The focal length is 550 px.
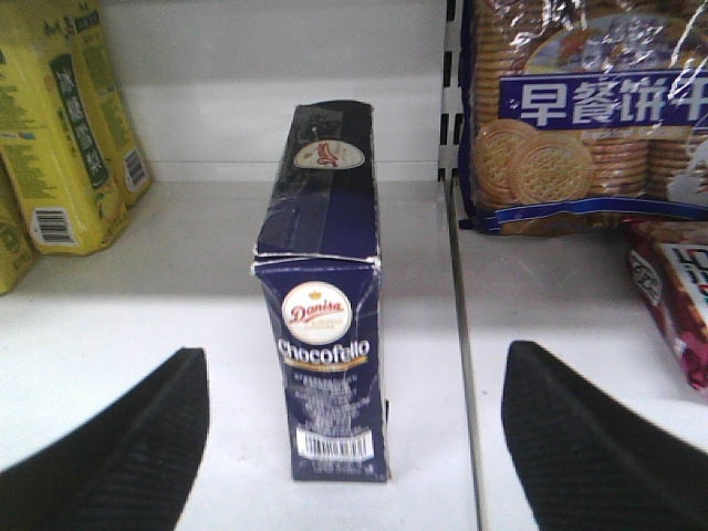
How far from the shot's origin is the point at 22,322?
1.141 feet

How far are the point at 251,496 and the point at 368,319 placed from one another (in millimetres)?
112

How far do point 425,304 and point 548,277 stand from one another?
83mm

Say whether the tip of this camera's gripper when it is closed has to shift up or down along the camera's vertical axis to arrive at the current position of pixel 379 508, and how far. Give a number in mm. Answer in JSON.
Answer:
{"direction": "down", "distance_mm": 79}

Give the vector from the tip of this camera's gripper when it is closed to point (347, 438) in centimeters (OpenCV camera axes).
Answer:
(-0.3, 4.4, 9.2)

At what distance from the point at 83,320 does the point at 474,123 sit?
287 millimetres

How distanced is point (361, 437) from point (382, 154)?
0.306 m

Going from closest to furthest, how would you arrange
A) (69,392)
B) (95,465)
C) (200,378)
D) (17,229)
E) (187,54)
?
(95,465)
(200,378)
(69,392)
(17,229)
(187,54)

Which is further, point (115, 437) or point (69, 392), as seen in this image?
point (69, 392)

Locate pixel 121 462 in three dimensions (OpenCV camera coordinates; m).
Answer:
(-0.033, 0.030, 0.077)

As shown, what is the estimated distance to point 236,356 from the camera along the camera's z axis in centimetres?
31.1

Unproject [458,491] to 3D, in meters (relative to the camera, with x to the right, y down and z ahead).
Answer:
(0.044, 0.103, 0.234)

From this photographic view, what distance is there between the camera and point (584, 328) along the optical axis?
30.8 centimetres

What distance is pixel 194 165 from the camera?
1.639ft

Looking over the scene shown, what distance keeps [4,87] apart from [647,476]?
1.285 feet

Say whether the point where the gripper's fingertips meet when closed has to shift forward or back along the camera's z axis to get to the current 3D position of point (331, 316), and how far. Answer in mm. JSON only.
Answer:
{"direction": "forward", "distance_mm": 59}

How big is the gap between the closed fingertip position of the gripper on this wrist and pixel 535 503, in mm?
42

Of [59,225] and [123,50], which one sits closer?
[59,225]

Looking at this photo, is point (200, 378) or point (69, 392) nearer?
point (200, 378)

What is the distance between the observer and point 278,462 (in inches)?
9.86

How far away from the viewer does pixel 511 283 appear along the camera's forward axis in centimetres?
34.8

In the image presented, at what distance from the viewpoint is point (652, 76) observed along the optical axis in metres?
0.329

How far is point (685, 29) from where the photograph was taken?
32.0cm

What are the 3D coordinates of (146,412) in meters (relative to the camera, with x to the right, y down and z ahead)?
(-0.033, 0.026, 0.088)

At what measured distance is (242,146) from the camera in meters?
0.485

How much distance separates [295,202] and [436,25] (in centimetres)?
27.3

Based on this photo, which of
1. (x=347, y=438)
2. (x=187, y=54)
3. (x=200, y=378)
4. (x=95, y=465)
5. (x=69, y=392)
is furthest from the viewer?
(x=187, y=54)
